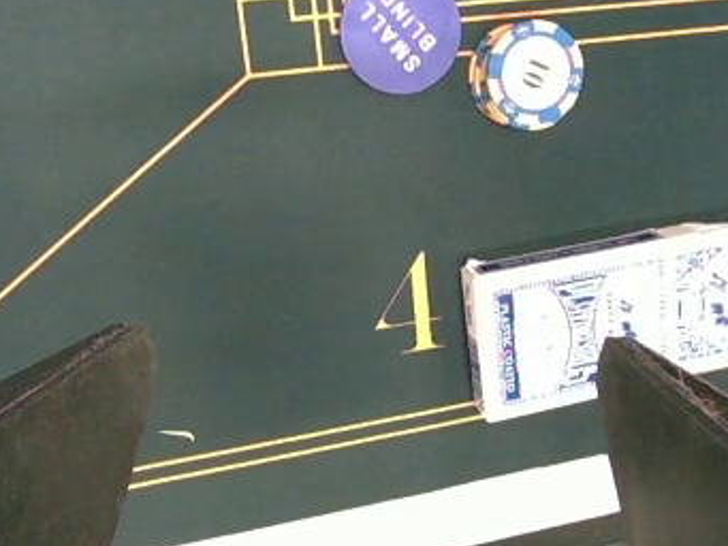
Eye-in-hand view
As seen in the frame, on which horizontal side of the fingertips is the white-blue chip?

right

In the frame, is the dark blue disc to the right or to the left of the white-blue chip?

left

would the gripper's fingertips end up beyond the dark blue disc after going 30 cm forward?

yep

